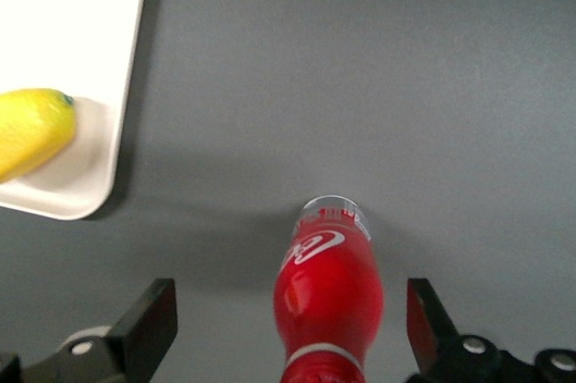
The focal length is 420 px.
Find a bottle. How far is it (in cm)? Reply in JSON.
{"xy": [329, 301], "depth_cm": 16.1}
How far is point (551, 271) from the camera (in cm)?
29.8
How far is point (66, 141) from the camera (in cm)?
28.1
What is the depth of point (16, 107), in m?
0.254
